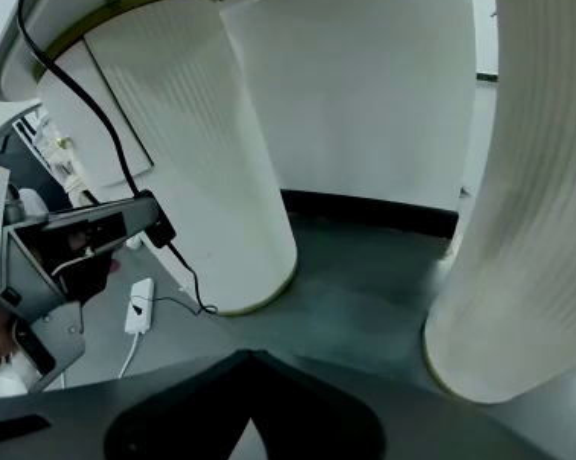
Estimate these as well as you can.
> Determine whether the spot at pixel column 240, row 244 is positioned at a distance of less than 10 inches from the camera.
no
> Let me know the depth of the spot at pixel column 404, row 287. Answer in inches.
23.9
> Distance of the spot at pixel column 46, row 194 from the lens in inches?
49.9
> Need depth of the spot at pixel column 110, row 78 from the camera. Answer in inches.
9.2
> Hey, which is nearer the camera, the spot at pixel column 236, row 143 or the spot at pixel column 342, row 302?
spot at pixel column 236, row 143
